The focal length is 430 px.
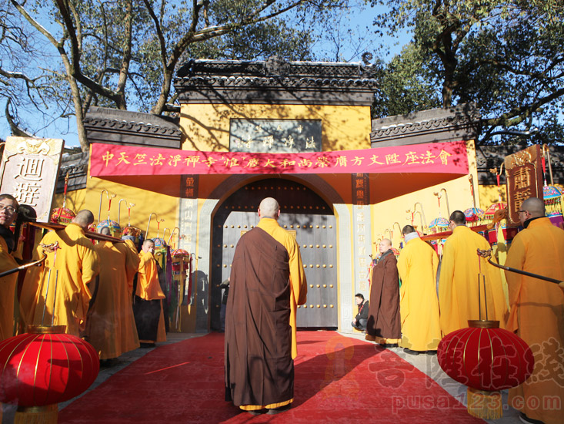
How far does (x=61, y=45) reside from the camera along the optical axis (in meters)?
8.53

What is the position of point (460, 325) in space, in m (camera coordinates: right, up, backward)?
(1.71, -1.09, -4.09)

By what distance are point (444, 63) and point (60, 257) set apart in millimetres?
9784

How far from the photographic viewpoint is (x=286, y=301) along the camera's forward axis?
3254 millimetres

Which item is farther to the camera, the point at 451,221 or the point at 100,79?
the point at 100,79

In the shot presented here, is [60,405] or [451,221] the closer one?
[60,405]

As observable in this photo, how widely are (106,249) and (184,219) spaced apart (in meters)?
2.89

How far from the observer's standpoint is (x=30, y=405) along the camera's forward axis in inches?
84.8

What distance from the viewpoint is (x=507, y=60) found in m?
10.8

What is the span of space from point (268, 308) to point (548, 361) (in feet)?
6.29

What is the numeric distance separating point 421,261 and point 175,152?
4.27 metres

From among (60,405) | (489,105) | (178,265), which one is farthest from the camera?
(489,105)

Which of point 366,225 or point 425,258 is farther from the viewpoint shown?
point 366,225

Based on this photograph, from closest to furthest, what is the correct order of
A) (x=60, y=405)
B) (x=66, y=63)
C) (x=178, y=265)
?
(x=60, y=405) → (x=178, y=265) → (x=66, y=63)

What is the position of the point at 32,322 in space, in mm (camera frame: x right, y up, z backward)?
(-2187, -969, -3726)

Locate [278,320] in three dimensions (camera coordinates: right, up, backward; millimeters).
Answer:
(-29, -805, -3170)

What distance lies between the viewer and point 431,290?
5331 mm

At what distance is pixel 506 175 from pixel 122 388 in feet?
14.1

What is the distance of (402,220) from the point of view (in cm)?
771

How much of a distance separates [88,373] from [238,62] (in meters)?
7.18

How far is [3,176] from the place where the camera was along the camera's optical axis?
391 cm

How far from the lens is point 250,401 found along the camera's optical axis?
2993mm

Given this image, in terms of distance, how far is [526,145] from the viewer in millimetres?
7860
